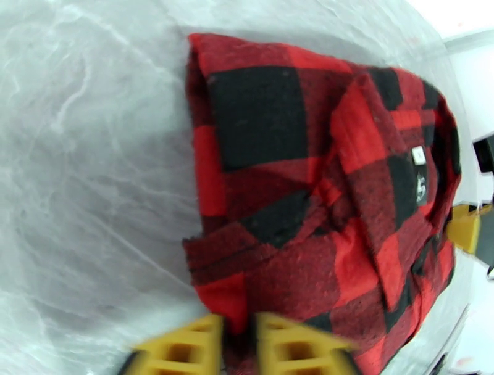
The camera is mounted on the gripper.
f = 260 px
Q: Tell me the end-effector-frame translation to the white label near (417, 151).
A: Right: 5.2 inches, then up: 1.5 inches, then forward: 3.8 inches.
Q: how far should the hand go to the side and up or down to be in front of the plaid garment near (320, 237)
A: Right: 1.3 inches, then up: 0.6 inches.
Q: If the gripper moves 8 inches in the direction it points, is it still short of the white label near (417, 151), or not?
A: No.
